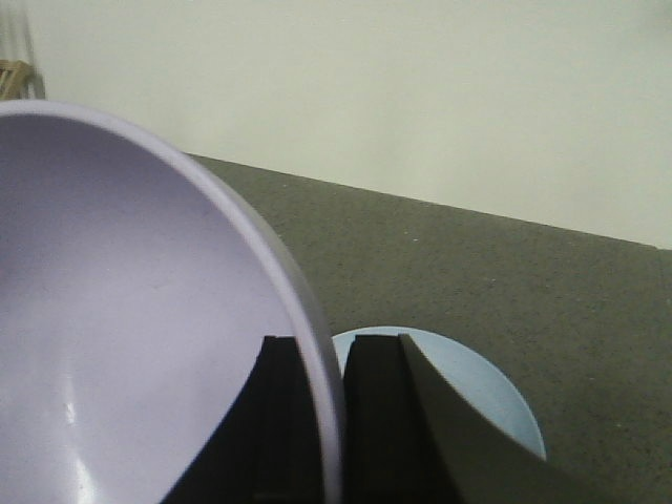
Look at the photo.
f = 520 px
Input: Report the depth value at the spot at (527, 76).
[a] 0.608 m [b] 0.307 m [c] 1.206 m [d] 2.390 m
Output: a
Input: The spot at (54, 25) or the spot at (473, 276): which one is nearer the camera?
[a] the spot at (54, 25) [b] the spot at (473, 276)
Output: b
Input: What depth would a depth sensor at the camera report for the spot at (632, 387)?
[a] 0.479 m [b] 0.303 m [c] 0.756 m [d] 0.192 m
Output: a
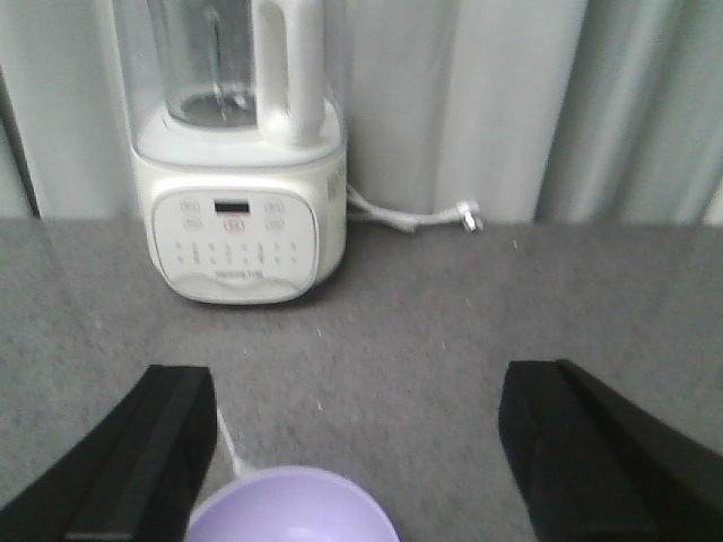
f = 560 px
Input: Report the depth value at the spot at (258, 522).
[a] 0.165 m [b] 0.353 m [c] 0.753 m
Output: b
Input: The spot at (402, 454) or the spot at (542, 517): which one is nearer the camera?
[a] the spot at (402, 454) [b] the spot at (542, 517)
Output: b
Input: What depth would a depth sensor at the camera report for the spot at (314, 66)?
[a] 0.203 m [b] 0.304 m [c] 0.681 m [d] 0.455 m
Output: d
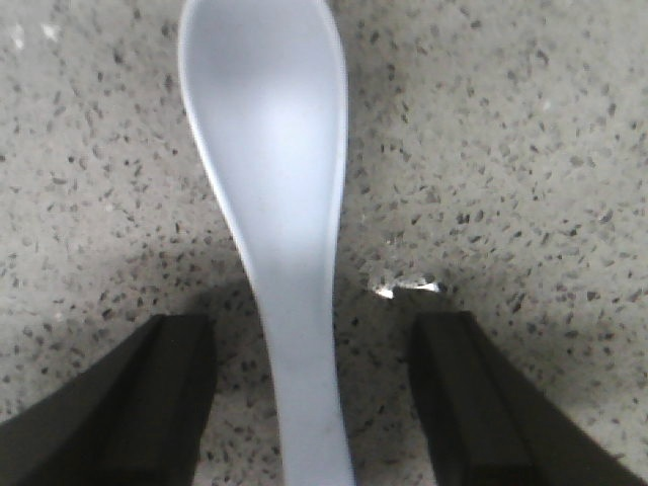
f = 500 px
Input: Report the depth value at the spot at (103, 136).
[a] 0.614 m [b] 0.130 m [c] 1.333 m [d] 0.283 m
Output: b
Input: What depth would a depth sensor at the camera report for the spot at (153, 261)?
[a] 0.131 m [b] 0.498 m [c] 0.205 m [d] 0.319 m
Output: a
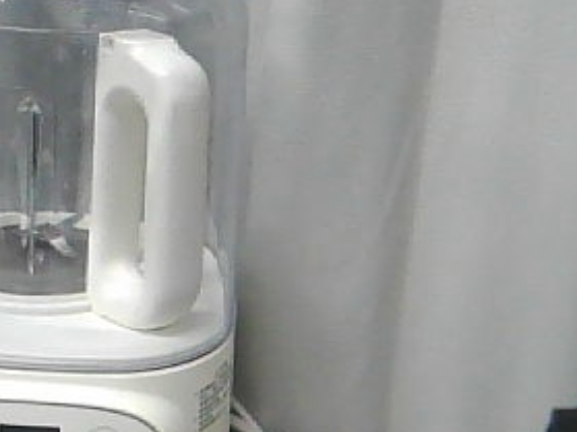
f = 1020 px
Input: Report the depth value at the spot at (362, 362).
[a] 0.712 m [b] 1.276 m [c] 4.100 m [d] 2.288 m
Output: a
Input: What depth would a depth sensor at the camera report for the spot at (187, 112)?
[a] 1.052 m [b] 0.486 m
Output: b
